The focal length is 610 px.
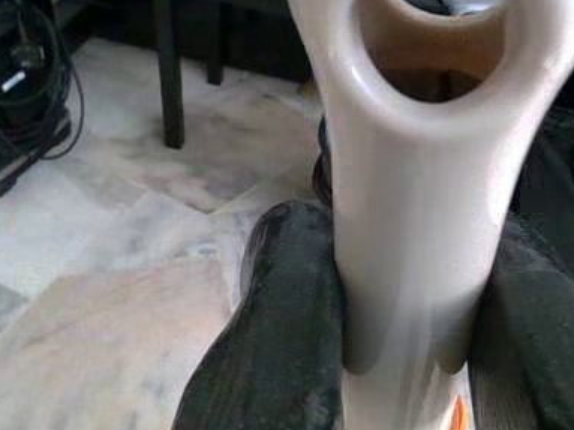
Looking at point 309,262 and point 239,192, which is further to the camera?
point 239,192

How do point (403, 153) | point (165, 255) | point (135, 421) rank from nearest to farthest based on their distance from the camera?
point (403, 153)
point (135, 421)
point (165, 255)

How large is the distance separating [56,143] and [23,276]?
29.0 centimetres

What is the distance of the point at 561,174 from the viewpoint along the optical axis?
103.2 cm

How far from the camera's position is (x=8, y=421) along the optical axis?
35.62 inches

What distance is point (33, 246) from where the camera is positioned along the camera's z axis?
1.111 metres

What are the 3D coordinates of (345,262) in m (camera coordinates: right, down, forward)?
(0.008, 0.006, 0.077)

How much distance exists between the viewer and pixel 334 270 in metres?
0.079

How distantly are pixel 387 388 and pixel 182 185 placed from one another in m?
1.173

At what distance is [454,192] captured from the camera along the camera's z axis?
0.205 ft

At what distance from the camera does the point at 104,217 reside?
1166 mm

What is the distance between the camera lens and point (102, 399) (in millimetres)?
932

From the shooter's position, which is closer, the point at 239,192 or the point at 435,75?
the point at 435,75

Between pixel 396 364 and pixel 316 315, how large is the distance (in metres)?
0.021

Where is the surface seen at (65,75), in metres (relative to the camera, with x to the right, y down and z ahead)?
(-0.420, -0.267, 1.201)

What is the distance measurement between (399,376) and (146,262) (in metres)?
1.050

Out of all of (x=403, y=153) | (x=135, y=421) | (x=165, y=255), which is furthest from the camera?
(x=165, y=255)

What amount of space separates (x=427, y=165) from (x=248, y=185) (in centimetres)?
119.6

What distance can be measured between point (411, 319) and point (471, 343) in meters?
0.014

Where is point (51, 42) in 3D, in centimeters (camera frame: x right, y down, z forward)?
(-42.2, -31.2, 113.8)

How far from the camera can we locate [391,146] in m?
0.061

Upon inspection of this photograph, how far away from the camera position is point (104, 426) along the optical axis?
2.970 ft

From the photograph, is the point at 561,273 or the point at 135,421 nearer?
the point at 561,273
